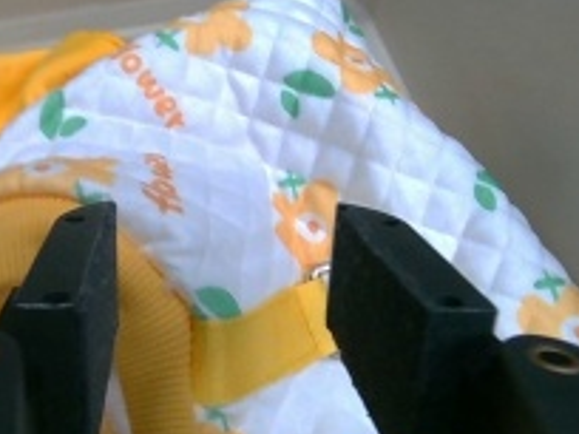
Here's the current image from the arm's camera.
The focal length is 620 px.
1. Between the spot at (387, 242) and the spot at (214, 131), which is nearer the lens?
spot at (387, 242)
2. What's the camera depth reading for the quilted floral garment seen at (276, 163)? Report lengths in centimeters. Digits only.
17.5
3. Quick check: how far is the quilted floral garment seen at (276, 163) from the spot at (569, 1)? Report lengths in centimeters. Digits only.
8.1
4. Relative to the camera, is the spot at (569, 1) nearer than the spot at (421, 367)? (yes/no)
No.
5. So how far away from us is the spot at (208, 259) in this picture? Report lengths in centimeters. Digits only.
13.1
6. From the camera, how far is the spot at (245, 424)? Report lengths in centimeters. Digits only.
13.6
7. Estimate the distance that separates the spot at (214, 131) and the spot at (492, 287). Report lengths in centimeters. Digits only.
8.1
8. What's the distance from my viewpoint to the spot at (492, 287)? Report lengths in centimeters. Digits only.
16.5
